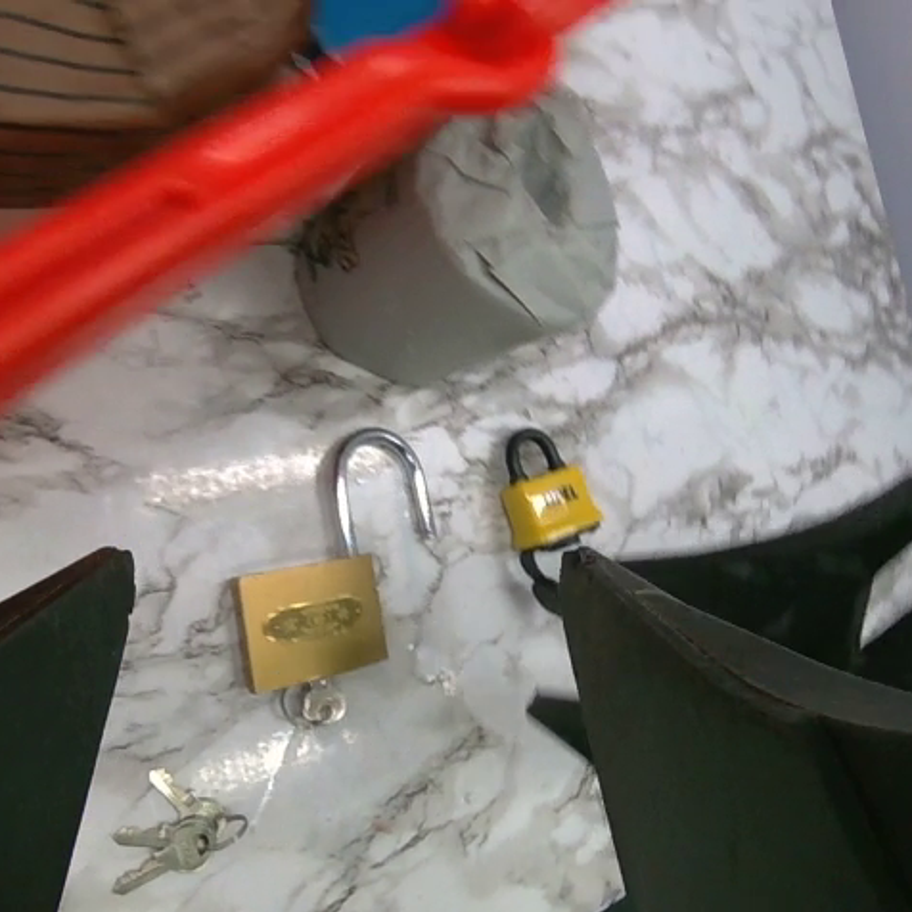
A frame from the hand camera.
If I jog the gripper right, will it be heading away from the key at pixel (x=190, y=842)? Yes
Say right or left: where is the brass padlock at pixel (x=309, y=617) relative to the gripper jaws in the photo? left
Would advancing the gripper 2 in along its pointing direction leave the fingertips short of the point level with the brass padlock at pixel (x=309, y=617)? Yes
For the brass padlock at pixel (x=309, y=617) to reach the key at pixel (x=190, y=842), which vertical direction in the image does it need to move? down
